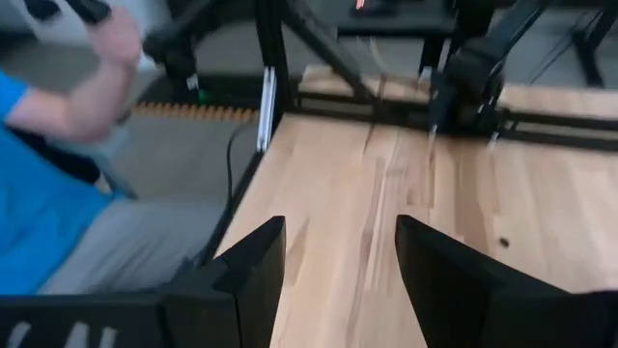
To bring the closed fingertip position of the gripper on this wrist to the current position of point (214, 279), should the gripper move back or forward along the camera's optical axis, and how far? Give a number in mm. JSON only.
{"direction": "back", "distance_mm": 47}

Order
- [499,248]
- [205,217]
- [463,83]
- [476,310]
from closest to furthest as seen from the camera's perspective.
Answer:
[476,310], [499,248], [463,83], [205,217]

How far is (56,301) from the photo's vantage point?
1.37 inches

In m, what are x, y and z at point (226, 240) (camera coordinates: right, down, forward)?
(-0.141, 0.104, 0.493)

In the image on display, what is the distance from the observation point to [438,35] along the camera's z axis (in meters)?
0.755

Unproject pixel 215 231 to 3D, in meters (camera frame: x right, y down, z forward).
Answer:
(-0.160, 0.091, 0.500)

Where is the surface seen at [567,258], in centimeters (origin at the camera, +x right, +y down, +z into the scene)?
(35.1, 11.7, 43.0)

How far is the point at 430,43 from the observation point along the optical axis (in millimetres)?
772

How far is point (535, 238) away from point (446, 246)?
1.570 feet

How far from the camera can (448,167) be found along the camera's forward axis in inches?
21.68

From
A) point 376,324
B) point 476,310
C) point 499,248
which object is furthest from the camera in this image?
point 499,248

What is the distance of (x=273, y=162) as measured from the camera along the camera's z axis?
592 mm

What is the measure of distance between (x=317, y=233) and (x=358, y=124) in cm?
26.1

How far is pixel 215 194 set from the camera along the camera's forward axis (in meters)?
0.608

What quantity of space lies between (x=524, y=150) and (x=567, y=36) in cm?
233.0

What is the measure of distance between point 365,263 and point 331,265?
49 millimetres

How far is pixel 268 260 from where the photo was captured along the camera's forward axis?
80 millimetres

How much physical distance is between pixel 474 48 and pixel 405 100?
17.9cm

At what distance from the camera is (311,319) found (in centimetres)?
40.6

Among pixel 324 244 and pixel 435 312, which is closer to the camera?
pixel 435 312

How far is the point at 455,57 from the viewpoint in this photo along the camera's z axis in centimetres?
50.7

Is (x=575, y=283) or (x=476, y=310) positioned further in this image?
(x=575, y=283)

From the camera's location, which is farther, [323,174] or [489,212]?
[323,174]

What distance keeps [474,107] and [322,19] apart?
46.4cm

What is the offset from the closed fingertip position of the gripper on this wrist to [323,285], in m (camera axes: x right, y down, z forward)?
(0.000, 0.136, 0.326)

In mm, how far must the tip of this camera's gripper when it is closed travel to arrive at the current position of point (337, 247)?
374

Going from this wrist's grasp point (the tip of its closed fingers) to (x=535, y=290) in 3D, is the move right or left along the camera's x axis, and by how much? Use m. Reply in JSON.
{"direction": "right", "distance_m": 0.031}
